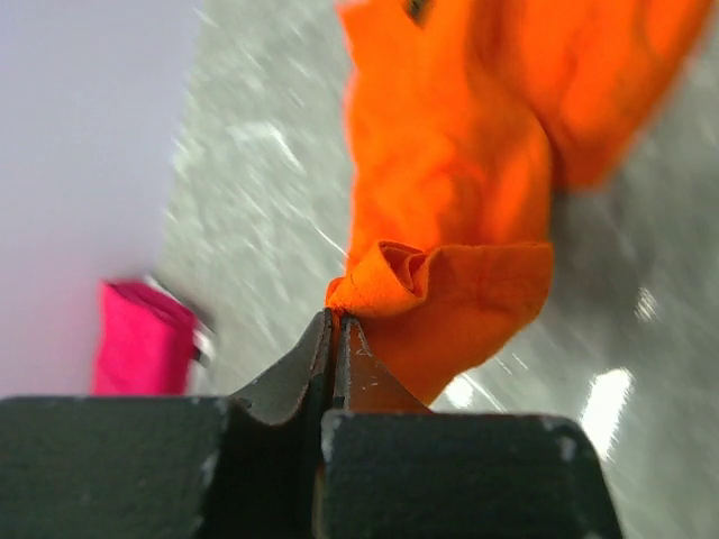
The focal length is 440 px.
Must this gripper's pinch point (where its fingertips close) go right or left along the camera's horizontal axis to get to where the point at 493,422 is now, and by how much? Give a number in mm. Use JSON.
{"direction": "right", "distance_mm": 16}

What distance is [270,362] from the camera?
1.432 ft

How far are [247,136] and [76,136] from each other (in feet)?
0.82

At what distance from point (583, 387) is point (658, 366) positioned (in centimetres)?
3.7

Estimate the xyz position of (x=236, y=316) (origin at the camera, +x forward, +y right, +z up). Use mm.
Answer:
(488, -135, -49)

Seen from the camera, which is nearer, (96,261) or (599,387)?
(599,387)

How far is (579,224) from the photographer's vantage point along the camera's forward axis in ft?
0.78

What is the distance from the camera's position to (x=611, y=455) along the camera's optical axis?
21.9cm

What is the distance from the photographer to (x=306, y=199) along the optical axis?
1.344ft

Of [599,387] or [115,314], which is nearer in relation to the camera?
[599,387]

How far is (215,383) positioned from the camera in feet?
1.68

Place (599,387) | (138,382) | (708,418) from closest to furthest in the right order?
(708,418) → (599,387) → (138,382)

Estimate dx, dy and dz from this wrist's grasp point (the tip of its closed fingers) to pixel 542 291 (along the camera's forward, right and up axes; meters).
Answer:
(0.025, 0.079, 0.010)

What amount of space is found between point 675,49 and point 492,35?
3.27 inches

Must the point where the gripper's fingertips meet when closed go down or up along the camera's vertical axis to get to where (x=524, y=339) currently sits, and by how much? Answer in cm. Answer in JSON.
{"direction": "down", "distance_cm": 2.2}

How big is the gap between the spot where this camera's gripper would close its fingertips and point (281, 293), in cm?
28.8

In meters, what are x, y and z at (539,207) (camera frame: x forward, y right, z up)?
(0.192, 0.080, 0.029)

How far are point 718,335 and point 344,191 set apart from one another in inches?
10.50

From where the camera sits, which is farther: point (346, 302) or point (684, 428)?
point (684, 428)

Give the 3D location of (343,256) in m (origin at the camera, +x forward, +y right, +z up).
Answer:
(0.369, -0.012, 0.013)

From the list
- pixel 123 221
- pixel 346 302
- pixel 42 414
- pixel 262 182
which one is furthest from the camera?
pixel 123 221

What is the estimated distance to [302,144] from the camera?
0.42 metres

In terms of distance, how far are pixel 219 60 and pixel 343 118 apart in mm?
276

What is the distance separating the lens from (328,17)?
403 mm

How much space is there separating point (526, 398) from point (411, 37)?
21.8 cm

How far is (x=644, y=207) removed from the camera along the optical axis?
0.706 ft

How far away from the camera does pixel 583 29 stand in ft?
0.68
